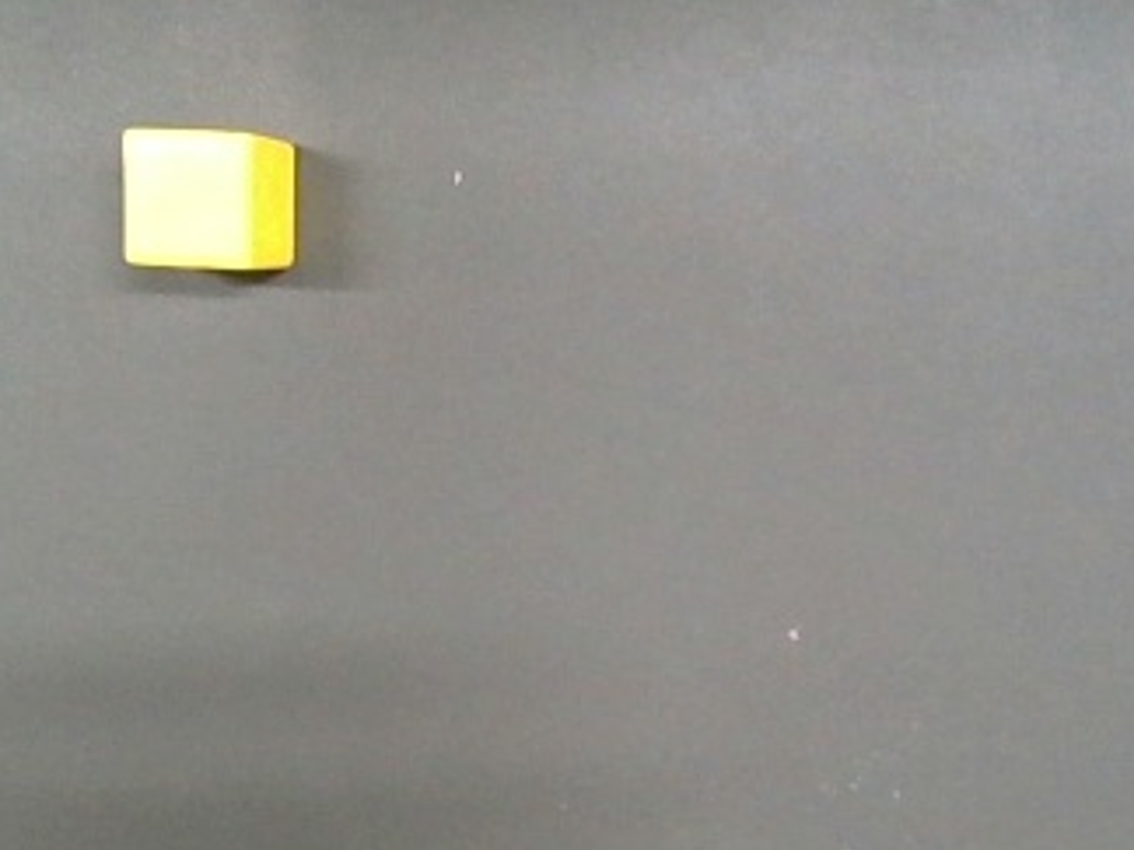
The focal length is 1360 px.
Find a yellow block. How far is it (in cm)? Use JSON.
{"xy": [208, 190], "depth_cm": 49.9}
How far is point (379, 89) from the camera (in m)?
0.538
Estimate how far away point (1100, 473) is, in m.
0.557
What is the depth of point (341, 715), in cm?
58.7
